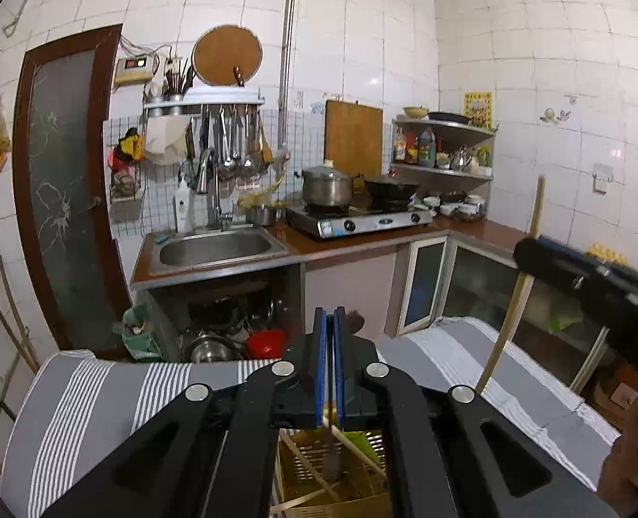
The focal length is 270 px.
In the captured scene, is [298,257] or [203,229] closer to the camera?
[298,257]

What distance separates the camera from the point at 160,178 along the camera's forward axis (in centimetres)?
114.3

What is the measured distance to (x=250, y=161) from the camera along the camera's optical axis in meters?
1.27

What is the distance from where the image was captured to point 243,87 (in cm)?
116.4

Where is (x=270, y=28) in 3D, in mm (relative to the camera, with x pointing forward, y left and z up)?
(1089, 283, 1254)

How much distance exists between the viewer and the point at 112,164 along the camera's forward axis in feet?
3.09

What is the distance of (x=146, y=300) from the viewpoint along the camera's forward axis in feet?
2.58

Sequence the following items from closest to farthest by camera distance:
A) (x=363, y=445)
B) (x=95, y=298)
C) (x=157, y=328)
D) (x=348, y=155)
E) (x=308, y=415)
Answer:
(x=308, y=415) < (x=363, y=445) < (x=157, y=328) < (x=95, y=298) < (x=348, y=155)

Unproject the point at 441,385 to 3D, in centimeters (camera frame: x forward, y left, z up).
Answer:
(41.1, -21.2, -22.5)

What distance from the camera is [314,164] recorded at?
59.90 inches

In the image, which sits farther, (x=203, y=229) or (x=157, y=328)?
(x=203, y=229)

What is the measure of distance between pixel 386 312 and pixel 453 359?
102.2 centimetres

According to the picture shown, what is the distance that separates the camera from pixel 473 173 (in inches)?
61.50

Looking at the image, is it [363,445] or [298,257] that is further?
[298,257]

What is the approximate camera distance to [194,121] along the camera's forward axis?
108.9cm

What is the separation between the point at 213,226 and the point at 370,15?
1.74m

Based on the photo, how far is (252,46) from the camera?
3.545 feet

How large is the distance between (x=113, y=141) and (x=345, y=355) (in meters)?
1.44

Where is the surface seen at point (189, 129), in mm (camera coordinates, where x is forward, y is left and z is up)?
(1069, 607, 592)

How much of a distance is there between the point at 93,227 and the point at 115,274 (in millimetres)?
279

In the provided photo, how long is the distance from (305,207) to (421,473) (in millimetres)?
1300

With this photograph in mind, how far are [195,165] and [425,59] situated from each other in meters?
1.89

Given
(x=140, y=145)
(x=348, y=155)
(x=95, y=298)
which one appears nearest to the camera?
(x=140, y=145)
